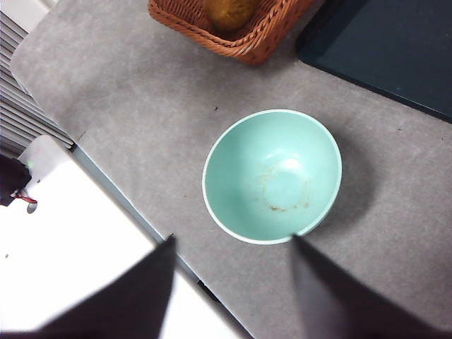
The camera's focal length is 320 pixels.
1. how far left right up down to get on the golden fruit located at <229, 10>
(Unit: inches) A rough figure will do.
0 in left, 4 in up
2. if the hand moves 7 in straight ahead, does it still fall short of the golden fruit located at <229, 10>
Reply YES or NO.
YES
